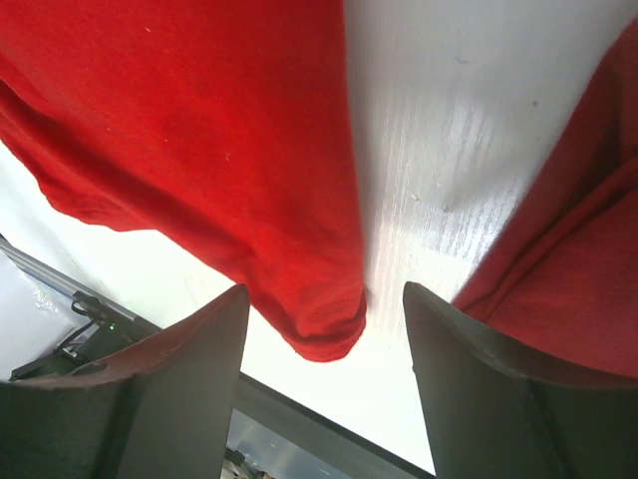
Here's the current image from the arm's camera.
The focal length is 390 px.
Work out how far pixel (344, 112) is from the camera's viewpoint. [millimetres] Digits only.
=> 134
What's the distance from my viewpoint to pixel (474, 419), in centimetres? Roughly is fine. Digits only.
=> 8
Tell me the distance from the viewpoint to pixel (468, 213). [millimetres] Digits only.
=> 149
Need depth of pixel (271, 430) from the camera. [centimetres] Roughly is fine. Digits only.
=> 55
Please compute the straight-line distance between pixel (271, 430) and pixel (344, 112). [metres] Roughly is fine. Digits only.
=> 0.53
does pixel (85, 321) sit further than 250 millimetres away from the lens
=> yes
